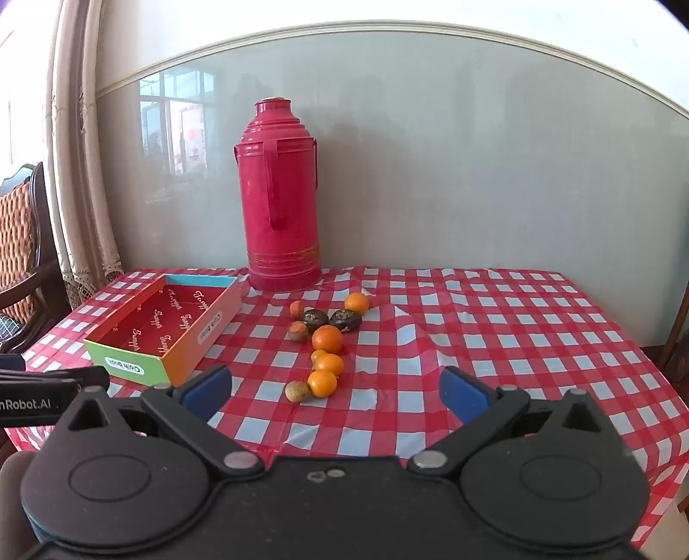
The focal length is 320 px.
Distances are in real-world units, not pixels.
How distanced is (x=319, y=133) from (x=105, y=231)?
2.075 ft

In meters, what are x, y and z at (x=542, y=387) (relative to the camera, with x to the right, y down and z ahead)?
(0.261, 0.121, 0.335)

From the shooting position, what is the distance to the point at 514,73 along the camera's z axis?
1.622ft

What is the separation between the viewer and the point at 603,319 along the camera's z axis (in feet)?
1.475

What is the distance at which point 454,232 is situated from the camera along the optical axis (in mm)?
671

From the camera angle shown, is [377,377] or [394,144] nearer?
[377,377]

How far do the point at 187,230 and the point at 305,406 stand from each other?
0.605 meters

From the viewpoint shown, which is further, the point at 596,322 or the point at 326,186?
the point at 326,186

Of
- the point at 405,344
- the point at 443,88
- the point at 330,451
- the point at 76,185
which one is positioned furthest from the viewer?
the point at 76,185

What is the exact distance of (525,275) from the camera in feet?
2.114

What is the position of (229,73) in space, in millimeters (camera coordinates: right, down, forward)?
(-247, -499, 574)

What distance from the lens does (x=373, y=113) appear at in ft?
1.927

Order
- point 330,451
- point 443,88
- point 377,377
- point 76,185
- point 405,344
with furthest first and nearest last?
point 76,185 → point 443,88 → point 405,344 → point 377,377 → point 330,451

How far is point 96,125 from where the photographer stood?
0.588 meters

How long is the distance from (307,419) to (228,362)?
0.513 ft

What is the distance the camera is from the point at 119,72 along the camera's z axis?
570 mm

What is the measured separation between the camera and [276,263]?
589 mm

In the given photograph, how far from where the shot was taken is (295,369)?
16.11 inches

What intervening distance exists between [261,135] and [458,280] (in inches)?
18.67

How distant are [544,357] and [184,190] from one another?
2.719ft

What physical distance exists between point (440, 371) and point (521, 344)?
0.532 feet

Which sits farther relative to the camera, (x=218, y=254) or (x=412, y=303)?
(x=218, y=254)

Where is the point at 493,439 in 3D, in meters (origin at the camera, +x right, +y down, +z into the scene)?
(0.037, 0.035, 0.063)
